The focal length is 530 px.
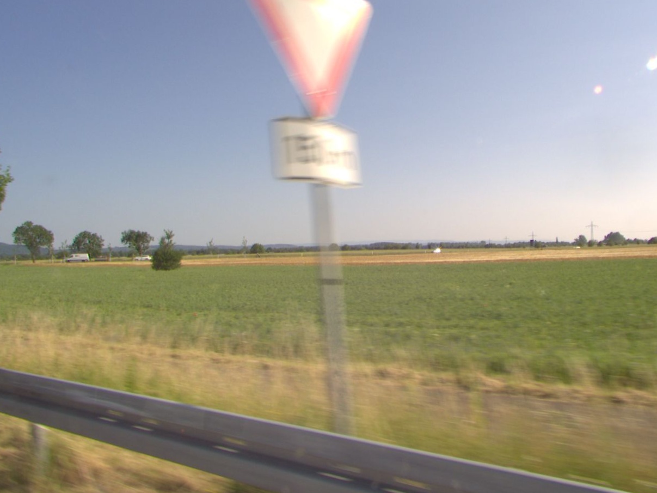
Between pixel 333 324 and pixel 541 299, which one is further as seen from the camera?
pixel 541 299

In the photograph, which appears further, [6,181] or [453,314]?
[6,181]

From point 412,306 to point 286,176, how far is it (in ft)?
63.6

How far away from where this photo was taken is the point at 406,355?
11900 mm

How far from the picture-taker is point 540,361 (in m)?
9.78

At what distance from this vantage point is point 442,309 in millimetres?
20174

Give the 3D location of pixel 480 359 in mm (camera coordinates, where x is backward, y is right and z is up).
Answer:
(-10612, 3118, -2209)

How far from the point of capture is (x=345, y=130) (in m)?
3.12

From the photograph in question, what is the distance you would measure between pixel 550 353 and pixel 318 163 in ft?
31.9

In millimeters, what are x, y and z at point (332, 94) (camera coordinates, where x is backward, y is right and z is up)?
(-3069, 29, 829)

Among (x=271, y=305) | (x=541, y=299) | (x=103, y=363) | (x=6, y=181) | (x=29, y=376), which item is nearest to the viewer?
(x=103, y=363)

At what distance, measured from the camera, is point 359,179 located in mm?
3103

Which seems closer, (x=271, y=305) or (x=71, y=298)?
(x=271, y=305)

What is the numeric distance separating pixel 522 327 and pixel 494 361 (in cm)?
520

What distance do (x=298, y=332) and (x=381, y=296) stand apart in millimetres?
12295

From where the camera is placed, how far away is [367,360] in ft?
39.2

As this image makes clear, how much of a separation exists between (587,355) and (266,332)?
372 inches

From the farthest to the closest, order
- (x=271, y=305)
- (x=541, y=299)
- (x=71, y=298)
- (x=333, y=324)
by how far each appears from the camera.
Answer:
(x=71, y=298), (x=271, y=305), (x=541, y=299), (x=333, y=324)

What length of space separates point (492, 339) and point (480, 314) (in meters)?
3.98

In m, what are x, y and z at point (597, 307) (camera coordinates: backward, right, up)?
(-18.41, 9.70, -2.11)

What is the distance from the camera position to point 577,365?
31.2ft

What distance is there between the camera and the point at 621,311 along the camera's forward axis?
16.1 meters

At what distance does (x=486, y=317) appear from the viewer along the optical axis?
670 inches
